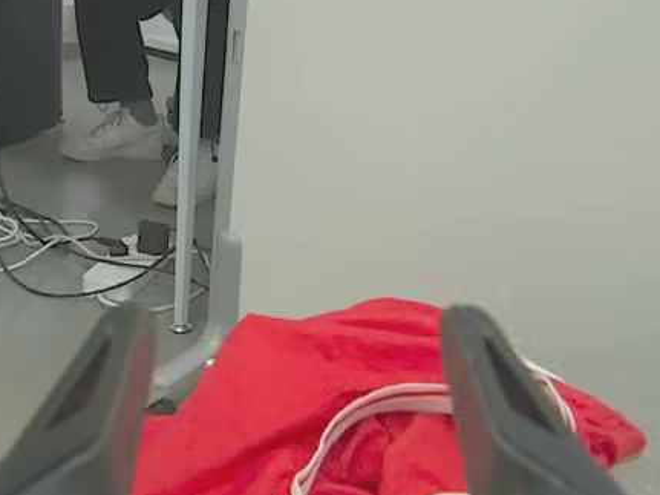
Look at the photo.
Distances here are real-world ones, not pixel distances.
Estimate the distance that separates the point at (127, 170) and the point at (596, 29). Roughly 1.53m.
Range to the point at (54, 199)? It's about 1.85m away.
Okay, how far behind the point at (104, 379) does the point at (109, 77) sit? Looks like 1.78m.
